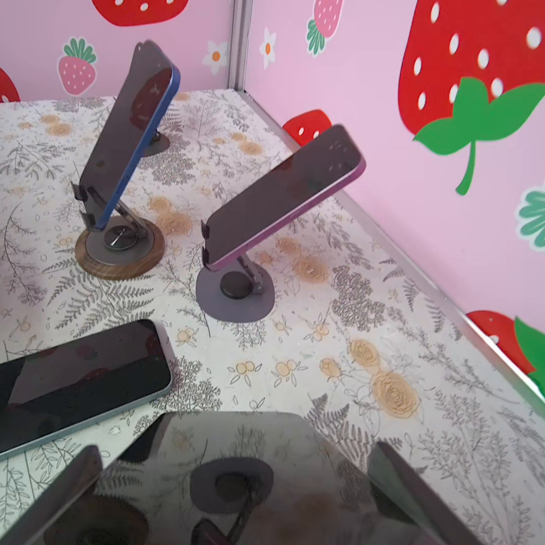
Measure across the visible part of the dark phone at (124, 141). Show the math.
Actual size ~ 15.2 cm
Edges: (88, 227), (163, 53)
Size in pixels = sqrt((163 - 88)**2 + (227 - 53)**2) = 189 px
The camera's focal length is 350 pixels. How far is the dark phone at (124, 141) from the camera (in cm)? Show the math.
Distance = focal length * actual size / size in pixels = 350 * 15.2 / 189 = 28.1 cm
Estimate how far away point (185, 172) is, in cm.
50.4
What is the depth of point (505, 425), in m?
0.29
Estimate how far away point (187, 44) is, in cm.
71.0
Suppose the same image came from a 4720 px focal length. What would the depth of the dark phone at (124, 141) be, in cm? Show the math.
Distance = focal length * actual size / size in pixels = 4720 * 15.2 / 189 = 379.6 cm
